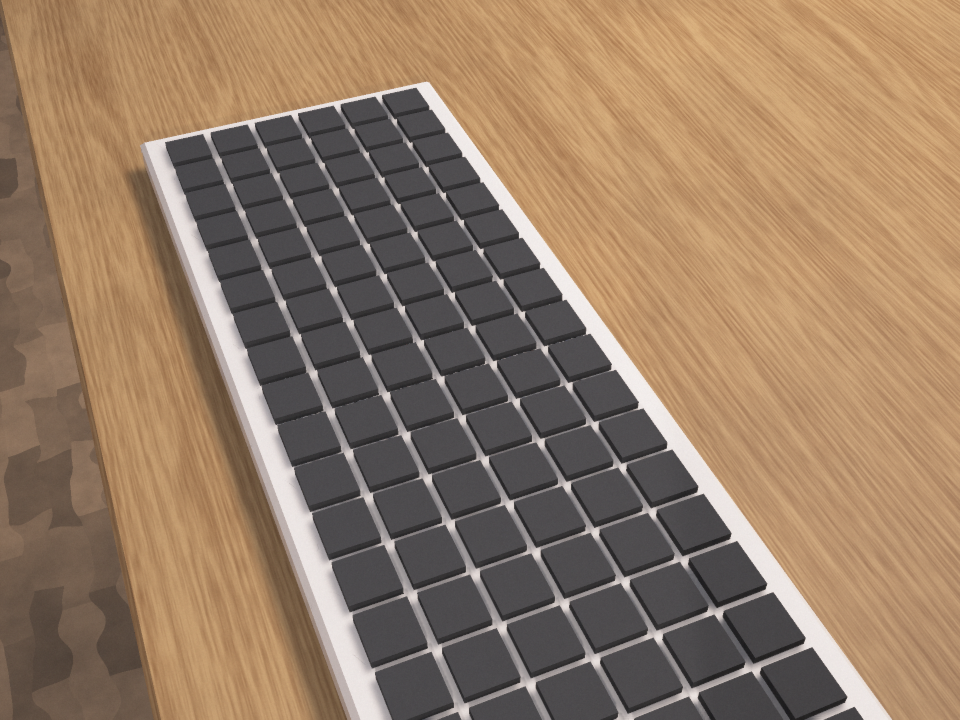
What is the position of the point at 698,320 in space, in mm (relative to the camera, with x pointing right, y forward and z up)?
(81, 430, 15)

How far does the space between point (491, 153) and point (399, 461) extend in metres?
0.193

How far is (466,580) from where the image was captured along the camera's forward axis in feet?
1.074

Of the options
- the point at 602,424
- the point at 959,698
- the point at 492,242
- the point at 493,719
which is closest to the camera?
the point at 493,719

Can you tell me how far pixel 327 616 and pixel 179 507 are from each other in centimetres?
7.3

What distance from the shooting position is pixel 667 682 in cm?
30.5

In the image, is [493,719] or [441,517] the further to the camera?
[441,517]

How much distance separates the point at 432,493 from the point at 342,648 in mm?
58

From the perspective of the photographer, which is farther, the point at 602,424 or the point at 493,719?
the point at 602,424

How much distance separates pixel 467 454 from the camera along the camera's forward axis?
1.183 feet

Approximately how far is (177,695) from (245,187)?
0.212m

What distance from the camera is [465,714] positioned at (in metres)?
0.301

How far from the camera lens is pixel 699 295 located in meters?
0.440

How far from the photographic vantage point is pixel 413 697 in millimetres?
301

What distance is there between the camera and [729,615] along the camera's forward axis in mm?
319

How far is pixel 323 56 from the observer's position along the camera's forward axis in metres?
0.563

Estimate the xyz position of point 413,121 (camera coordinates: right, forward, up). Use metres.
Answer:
(-0.028, 0.493, 0.101)

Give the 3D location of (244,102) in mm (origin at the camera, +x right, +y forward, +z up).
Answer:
(-108, 534, 118)

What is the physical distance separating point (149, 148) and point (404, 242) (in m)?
0.127

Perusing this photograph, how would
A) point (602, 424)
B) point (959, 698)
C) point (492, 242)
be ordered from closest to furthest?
point (959, 698)
point (602, 424)
point (492, 242)

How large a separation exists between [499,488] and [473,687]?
70 millimetres

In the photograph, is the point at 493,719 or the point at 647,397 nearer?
the point at 493,719

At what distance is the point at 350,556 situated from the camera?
333 mm
